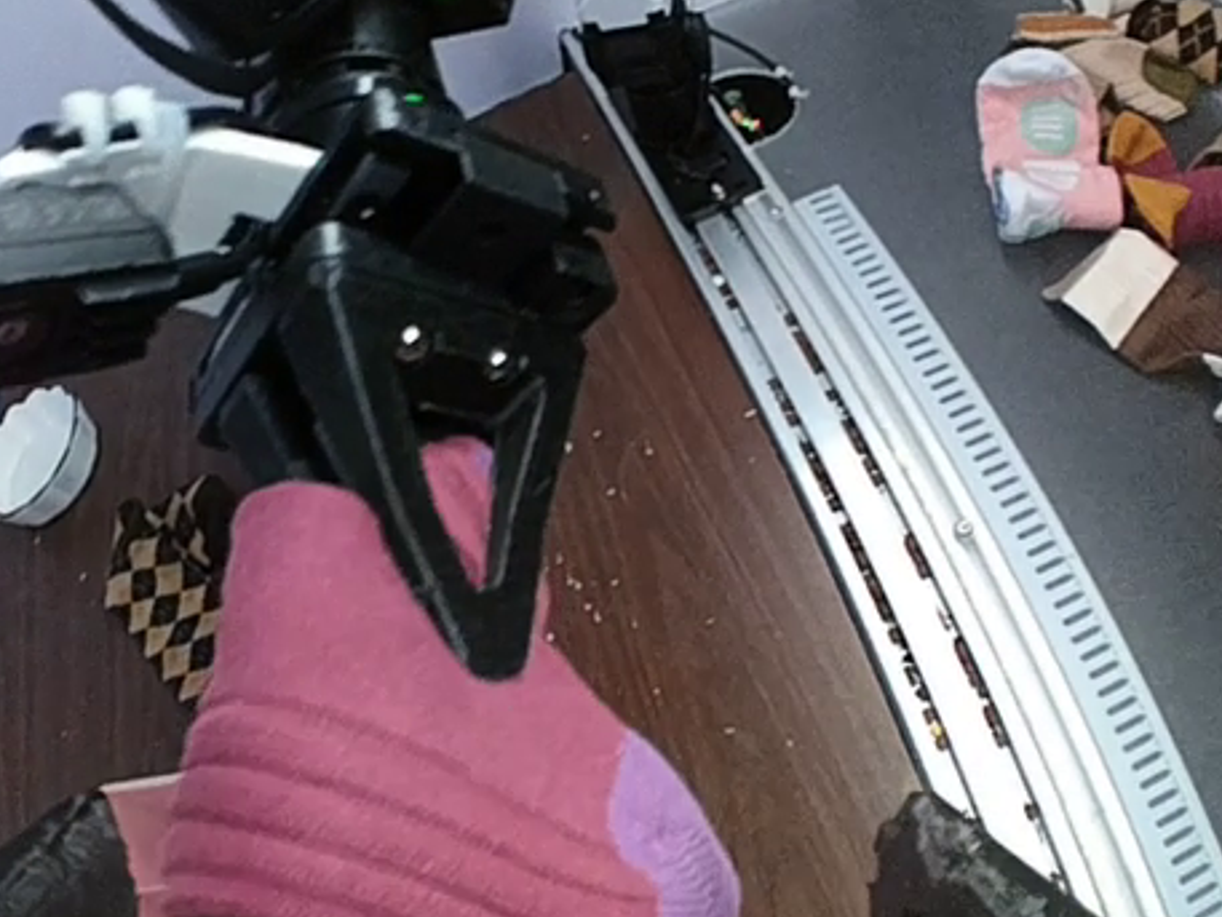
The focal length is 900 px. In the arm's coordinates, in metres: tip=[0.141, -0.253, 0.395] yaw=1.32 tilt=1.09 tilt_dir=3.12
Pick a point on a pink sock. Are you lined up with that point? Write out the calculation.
Pink sock: pixel (378, 798)
Going straight down, the gripper lands at: (578, 875)
Offset right in the picture ≈ -0.022 m
Offset up in the picture ≈ 0.010 m
Picture right, in the arm's axes = (cos(yaw), sin(yaw)) = (cos(1.32), sin(1.32)) = (0.248, 0.969)
Picture up, in the arm's axes = (-sin(yaw), cos(yaw)) = (-0.969, 0.248)
Move = offset right * picture right + offset up * picture up = -0.022 * (0.248, 0.969) + 0.010 * (-0.969, 0.248) = (-0.015, -0.019) m
New position = tip + move = (0.141, -0.253) + (-0.015, -0.019) = (0.126, -0.272) m
Distance to move = sqrt((-0.015)^2 + (-0.019)^2) = 0.024 m
Lined up (within 0.02 m)? 0.024 >= 0.02, so no
